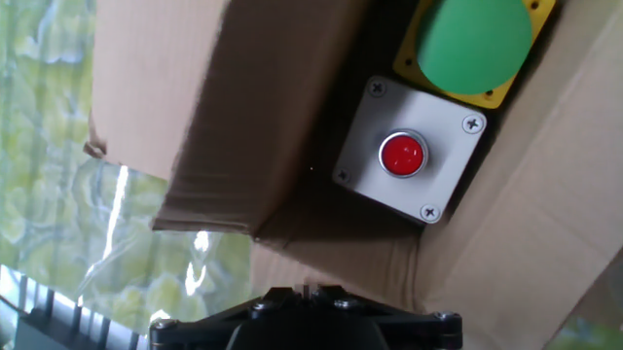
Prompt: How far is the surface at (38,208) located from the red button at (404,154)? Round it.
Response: 17 inches or so.

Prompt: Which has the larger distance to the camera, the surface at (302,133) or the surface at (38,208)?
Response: The surface at (38,208) is deeper.

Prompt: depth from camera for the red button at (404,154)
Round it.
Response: 10 inches from the camera.

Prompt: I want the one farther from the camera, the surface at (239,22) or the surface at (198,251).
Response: The surface at (198,251) is more distant.

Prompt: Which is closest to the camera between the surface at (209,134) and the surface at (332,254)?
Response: The closer one is the surface at (209,134).

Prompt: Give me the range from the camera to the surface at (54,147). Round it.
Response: I'd say 18 inches.

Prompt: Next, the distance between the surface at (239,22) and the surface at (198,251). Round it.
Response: 13 inches or so.

